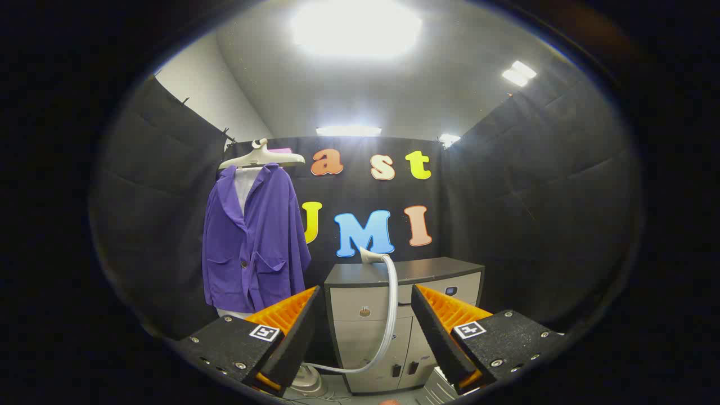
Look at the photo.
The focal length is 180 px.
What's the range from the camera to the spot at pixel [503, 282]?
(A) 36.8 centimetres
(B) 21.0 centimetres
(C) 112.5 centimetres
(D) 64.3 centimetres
D

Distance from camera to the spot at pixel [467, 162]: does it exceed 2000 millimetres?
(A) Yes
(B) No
B

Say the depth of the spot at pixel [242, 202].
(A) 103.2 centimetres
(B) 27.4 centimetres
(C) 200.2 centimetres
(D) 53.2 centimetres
D

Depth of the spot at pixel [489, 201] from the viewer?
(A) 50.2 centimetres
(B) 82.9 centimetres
B

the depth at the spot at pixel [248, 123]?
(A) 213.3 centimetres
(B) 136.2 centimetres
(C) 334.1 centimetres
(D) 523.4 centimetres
A

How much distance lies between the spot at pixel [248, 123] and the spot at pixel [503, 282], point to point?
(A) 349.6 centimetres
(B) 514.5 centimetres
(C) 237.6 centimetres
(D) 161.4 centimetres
A

